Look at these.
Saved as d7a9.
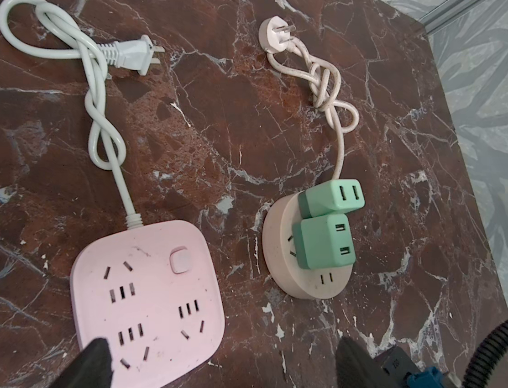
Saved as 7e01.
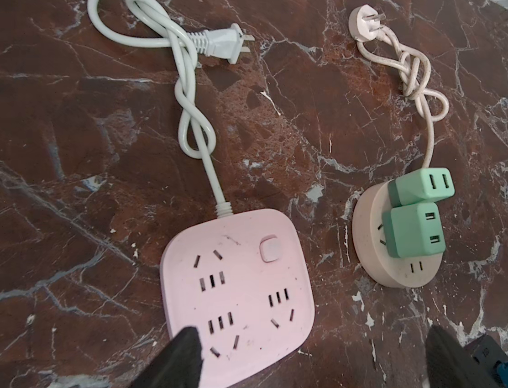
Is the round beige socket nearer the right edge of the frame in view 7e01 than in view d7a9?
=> Yes.
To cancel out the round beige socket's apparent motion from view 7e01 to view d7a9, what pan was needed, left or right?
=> Left.
